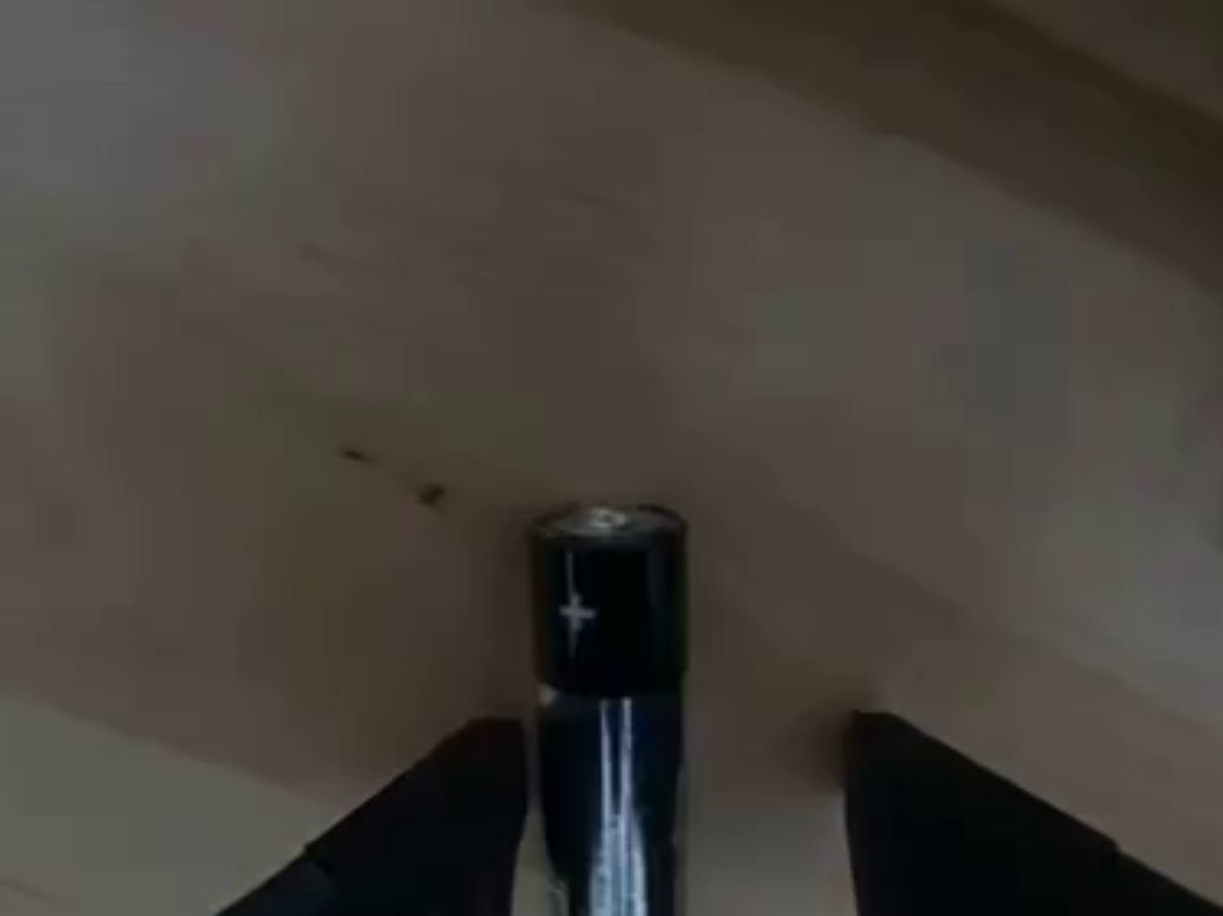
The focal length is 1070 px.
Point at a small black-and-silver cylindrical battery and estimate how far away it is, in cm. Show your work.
Position in the image: (606, 747)
Edges: (537, 758), (681, 758)
Size in pixels = 681 - 537 = 144 px
Actual size ≈ 1.3 cm
Distance = focal length * actual size / size in pixels = 1070 * 1.3 / 144 = 9.7 cm
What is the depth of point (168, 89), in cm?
8.6
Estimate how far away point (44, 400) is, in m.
0.092
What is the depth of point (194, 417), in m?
0.093
